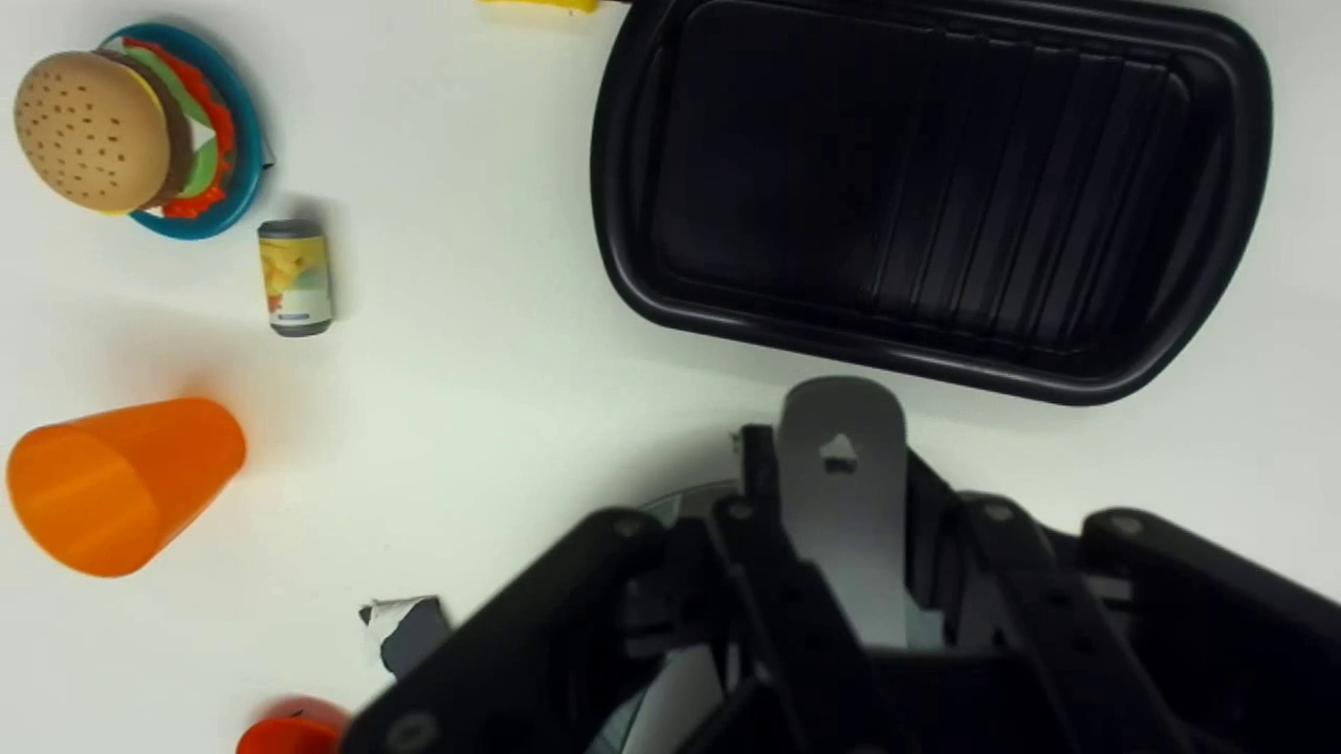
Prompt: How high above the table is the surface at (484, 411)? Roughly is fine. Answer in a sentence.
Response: It's 0 inches up.

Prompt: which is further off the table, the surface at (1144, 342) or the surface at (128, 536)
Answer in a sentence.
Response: The surface at (128, 536) is higher.

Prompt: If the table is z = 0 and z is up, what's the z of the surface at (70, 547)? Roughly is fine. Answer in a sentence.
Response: It's 3 inches up.

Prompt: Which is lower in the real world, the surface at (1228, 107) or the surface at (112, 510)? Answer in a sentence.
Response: The surface at (1228, 107) is lower.

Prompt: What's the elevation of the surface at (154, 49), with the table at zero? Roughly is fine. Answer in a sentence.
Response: It's 1 inch up.

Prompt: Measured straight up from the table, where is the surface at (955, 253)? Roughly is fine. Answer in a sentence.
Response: It's 0 inches up.

